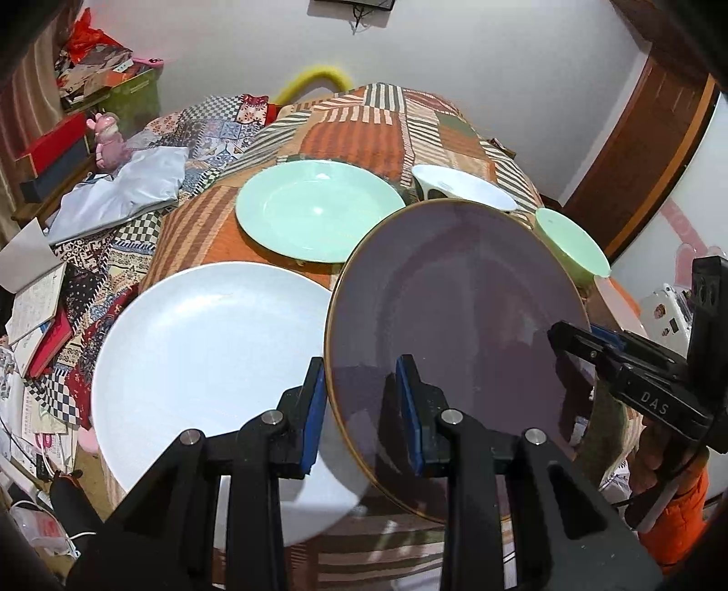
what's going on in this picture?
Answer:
a black gripper is in front of some plates and bowls set out on a patterned cloth in a cluttered room, with another gripper held by a hand on the right.
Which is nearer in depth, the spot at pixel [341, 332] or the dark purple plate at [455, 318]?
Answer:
the spot at pixel [341, 332]
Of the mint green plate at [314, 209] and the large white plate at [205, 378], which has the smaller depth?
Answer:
the large white plate
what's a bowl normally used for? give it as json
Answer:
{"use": "holding food such as soup or rice"}
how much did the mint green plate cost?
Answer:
can't tell from the photo
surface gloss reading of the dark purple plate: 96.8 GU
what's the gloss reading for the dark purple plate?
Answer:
the dark purple plate's gloss reading is 96.8 GU.
